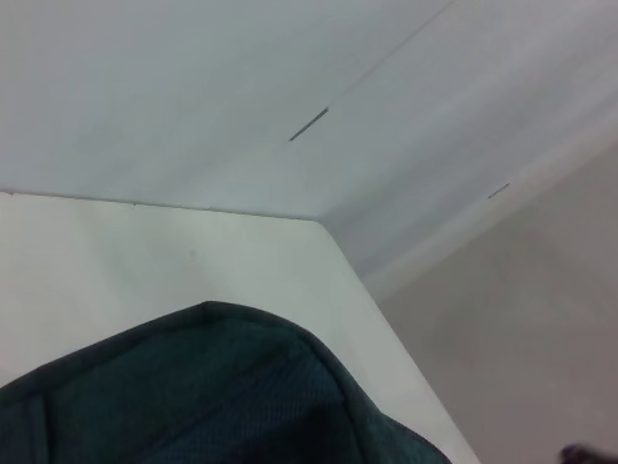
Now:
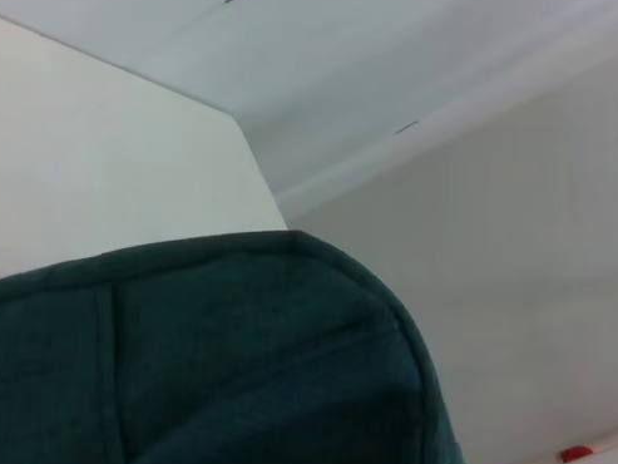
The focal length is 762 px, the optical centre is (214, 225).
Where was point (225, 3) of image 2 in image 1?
[289, 140]
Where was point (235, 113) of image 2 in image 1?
[320, 216]
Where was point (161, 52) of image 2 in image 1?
[240, 188]
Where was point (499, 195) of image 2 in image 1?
[612, 236]
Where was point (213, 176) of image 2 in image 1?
[306, 286]
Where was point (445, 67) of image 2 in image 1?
[523, 132]
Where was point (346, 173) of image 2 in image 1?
[446, 239]
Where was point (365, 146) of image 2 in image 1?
[459, 212]
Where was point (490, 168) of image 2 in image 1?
[597, 211]
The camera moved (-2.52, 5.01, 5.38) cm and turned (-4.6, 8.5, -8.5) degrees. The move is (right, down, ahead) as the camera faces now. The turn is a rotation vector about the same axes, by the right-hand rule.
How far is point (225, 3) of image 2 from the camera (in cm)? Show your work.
Match in image 1: (289, 140)
Lens distortion: small
Without the rotation = (289, 140) rotated by (4.6, -8.5, 8.5) degrees = (193, 82)
Shift in y = 82 − 3 = 79 px
Pixels from centre = 82 − 225 = -143 px
Depth = (focal length × move down − pixels from centre × move ahead) ÷ shift = (762 × 5.01 − (-143) × 5.38) ÷ 79 = (3817.62 − (-769.34)) ÷ 79 = 4586.96 ÷ 79 = 58.1 cm
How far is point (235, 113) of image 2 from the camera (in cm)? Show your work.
Match in image 1: (320, 216)
Lens distortion: small
Without the rotation = (320, 216) rotated by (4.6, -8.5, 8.5) degrees = (211, 162)
Shift in y = 162 − 113 = 49 px
Pixels from centre = 162 − 225 = -63 px
Depth = (focal length × move down − pixels from centre × move ahead) ÷ shift = (762 × 5.01 − (-63) × 5.38) ÷ 49 = (3817.62 − (-338.94)) ÷ 49 = 4156.56 ÷ 49 = 84.8 cm
